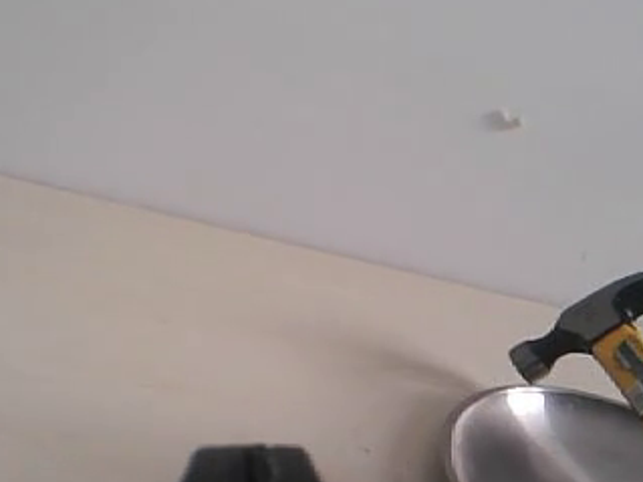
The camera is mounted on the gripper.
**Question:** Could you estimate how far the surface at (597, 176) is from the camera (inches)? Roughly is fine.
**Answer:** roughly 29 in

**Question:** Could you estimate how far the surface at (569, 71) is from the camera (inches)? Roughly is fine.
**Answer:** roughly 27 in

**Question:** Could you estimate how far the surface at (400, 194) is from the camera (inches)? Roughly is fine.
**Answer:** roughly 29 in

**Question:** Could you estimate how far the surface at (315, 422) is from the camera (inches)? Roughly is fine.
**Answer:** roughly 21 in

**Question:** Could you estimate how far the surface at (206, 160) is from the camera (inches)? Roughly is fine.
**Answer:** roughly 28 in

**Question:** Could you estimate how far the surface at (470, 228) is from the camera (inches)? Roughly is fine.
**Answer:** roughly 29 in

